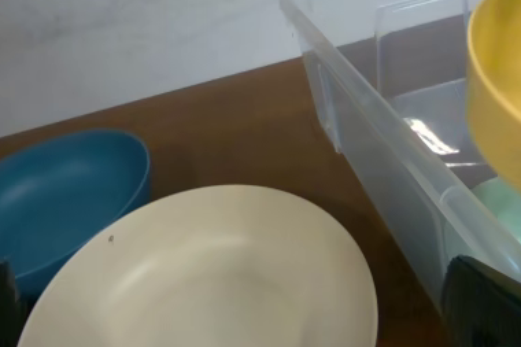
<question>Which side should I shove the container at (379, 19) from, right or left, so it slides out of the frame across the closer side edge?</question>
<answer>left</answer>
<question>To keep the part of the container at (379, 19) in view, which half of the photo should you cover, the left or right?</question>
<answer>left</answer>
